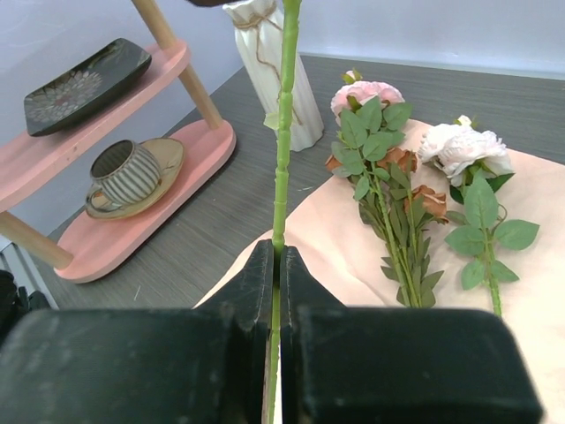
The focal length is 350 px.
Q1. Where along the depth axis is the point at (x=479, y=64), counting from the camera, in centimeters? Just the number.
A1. 57.6

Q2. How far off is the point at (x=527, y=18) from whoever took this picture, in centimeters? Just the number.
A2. 50.0

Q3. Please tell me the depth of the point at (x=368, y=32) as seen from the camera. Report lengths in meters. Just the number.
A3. 0.687

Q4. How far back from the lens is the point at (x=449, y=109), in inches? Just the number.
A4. 20.8

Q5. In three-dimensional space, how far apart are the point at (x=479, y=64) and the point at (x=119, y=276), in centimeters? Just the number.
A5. 68.5

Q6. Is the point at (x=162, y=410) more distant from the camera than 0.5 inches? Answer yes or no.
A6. yes

